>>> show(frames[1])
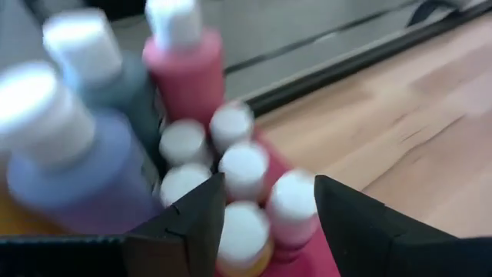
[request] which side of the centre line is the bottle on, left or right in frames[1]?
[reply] left
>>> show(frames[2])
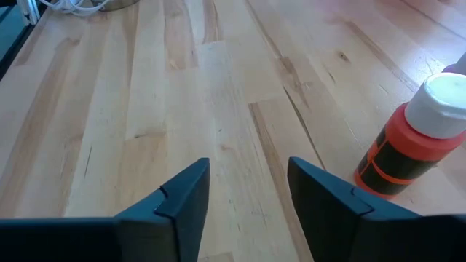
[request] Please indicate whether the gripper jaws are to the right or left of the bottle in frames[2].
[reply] left
